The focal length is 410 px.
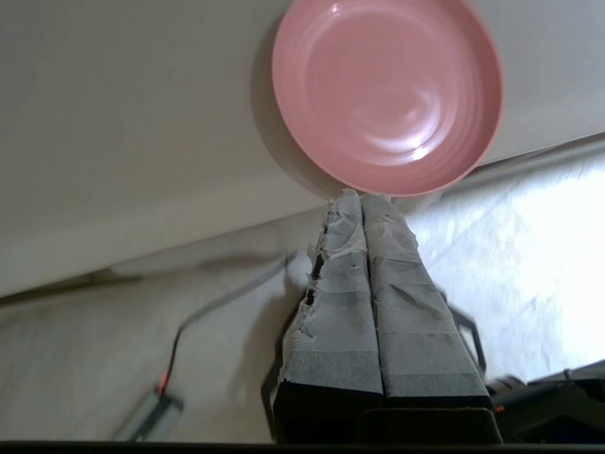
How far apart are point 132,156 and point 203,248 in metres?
0.091

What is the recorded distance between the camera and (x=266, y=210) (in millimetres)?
334

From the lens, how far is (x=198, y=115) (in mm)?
338

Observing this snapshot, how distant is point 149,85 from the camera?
334mm

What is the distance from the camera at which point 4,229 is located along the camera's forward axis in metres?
0.309

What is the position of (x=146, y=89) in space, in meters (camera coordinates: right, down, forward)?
(-0.123, -0.109, 0.334)

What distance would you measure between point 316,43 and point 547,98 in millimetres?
235

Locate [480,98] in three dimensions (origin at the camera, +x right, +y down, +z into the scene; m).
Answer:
(0.164, -0.118, 0.367)

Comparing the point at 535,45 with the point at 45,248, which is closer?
the point at 45,248

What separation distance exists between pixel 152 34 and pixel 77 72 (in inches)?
2.56

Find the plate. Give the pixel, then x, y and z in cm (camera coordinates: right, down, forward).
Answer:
(387, 95), at (7.7, -11.8, 36.6)

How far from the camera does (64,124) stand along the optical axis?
322 mm

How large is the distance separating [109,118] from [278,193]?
14.2cm

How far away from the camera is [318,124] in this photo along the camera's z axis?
35.2cm

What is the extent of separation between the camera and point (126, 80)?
33.2cm

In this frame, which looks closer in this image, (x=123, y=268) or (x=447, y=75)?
(x=123, y=268)

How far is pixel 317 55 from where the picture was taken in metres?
0.359
